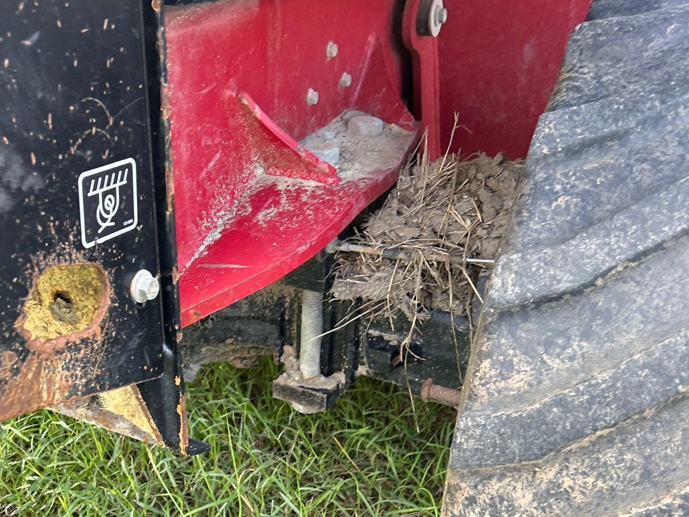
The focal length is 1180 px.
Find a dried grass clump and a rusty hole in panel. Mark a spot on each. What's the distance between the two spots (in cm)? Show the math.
Dried grass clump: at (432, 235), depth ≈ 155.7 cm
Rusty hole in panel: at (64, 305), depth ≈ 116.4 cm
Difference in the image plane ≈ 43.1 cm
Depth difference = 155.7 - 116.4 = 39.3 cm
Straight-line distance = √(difference in the image plane² + depth difference²) = √(43.1² + 39.3²) = 58.3 cm
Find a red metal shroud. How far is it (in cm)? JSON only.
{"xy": [271, 112], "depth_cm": 146.9}
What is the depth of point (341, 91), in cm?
160.3
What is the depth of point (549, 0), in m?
1.567
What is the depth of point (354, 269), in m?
1.578
